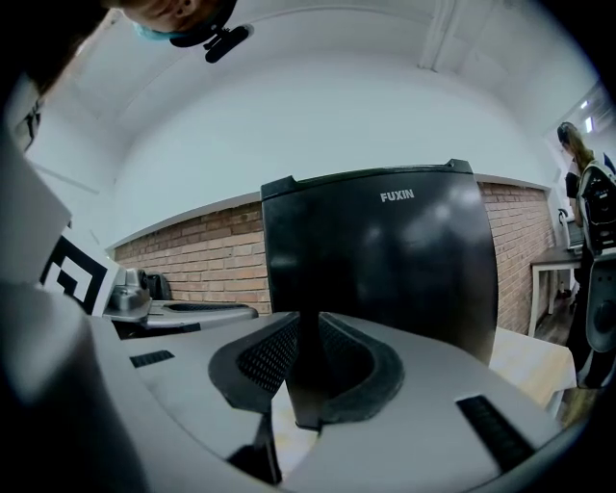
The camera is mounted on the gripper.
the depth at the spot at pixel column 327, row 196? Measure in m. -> 0.207 metres
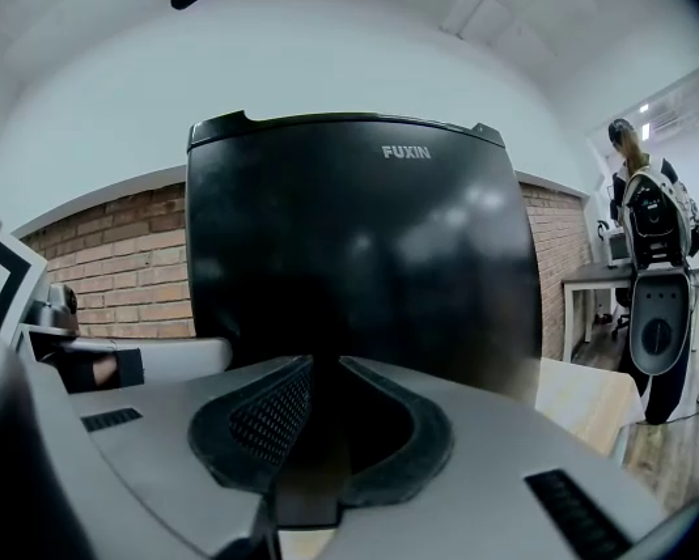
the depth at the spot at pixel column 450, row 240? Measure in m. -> 0.180 metres
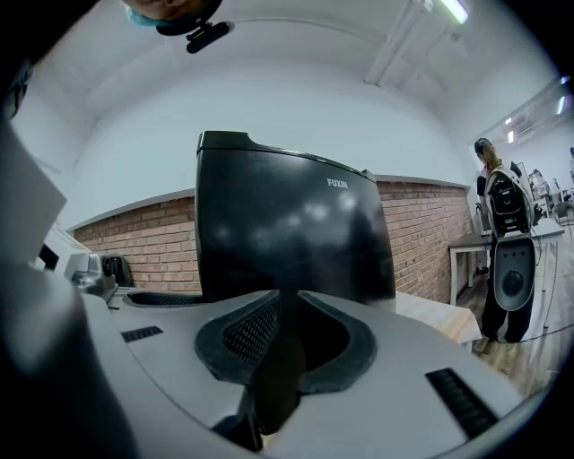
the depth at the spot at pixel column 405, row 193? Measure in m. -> 0.941 metres
